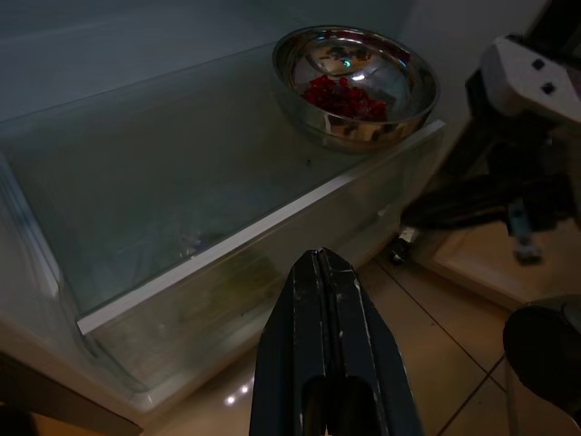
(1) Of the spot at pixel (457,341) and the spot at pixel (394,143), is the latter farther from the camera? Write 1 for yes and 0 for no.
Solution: 0
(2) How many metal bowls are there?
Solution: There is one metal bowl.
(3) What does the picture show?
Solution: A dim view past a dark gripper shows a shiny metal bowl of red pieces on a glass shelf, with a tiled floor below and part of a robot at the right.
